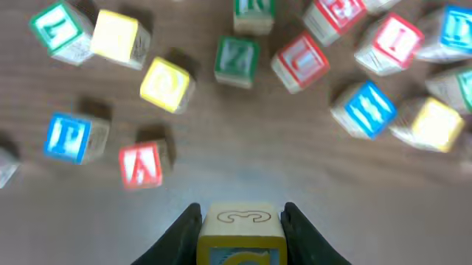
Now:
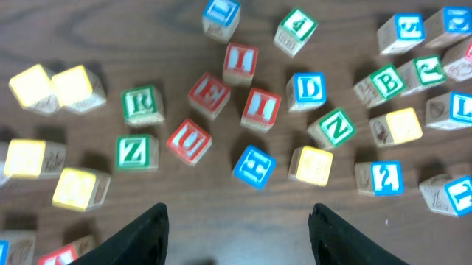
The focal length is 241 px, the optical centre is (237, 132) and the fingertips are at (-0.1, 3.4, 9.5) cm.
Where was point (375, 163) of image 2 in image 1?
out of view
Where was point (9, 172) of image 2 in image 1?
[94, 49]
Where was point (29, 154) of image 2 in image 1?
[119, 32]
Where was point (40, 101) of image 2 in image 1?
out of view
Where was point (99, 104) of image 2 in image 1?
out of view
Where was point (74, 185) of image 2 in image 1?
[165, 80]
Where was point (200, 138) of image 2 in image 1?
[318, 59]
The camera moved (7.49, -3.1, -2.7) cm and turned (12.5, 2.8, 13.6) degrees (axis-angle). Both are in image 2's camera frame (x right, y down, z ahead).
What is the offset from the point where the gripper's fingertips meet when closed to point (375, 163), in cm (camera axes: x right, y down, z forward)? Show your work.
In image 1: out of view, so can't triangulate
Depth ≈ 22.3 cm
Right of the camera = (x − centre x) × depth ÷ focal length = (375 − 237) × 22.3 ÷ 241 = 12.8 cm
Down from the camera = (y − centre y) × depth ÷ focal length = (163 − 132) × 22.3 ÷ 241 = 2.9 cm
Offset = (right, down, depth) − fingertips = (12.8, 2.9, 22.3) − (-0.1, 3.4, 9.5) = (12.9, -0.5, 12.8) cm
Between the fingers? no
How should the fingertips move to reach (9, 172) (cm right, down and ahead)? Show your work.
In image 1: (94, 49)
Lens distortion: small
Corrected for the turn = (94, 49) rotated by (-12.5, -2.8, -13.6) degrees = (74, 139)
Parallax in x = 74 − 9 = 65 px
Pixels from centre = 74 − 237 = -163 px
Depth = (focal length × move right − pixels from centre × move ahead) ÷ parallax = (241 × 7.49 − (-163) × (-2.7)) ÷ 65 = (1805.09 − 440.1) ÷ 65 = 1364.99 ÷ 65 = 21.0 cm
Right of the camera ≈ -20.2 cm
Down from the camera ≈ 3.5 cm
Offset = (right, down, depth) − fingertips = (-20.2, 3.5, 21.0) − (-0.1, 3.4, 9.5) = (-20.1, 0.1, 11.5) cm
Between the fingers? no
